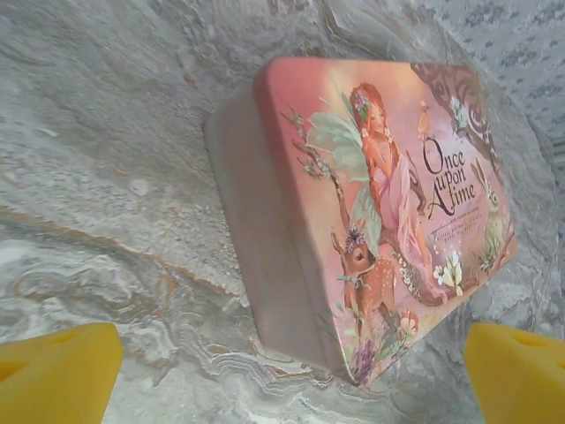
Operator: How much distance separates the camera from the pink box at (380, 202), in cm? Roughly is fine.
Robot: 21
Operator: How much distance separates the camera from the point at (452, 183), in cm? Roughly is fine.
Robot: 26
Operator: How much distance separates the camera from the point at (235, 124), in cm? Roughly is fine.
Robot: 20
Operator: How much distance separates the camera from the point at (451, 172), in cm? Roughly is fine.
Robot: 26
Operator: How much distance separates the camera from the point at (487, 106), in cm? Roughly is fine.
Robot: 53
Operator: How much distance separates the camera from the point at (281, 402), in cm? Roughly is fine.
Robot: 25
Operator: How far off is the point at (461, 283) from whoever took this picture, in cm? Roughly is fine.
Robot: 25
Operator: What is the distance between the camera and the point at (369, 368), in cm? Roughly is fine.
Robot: 19
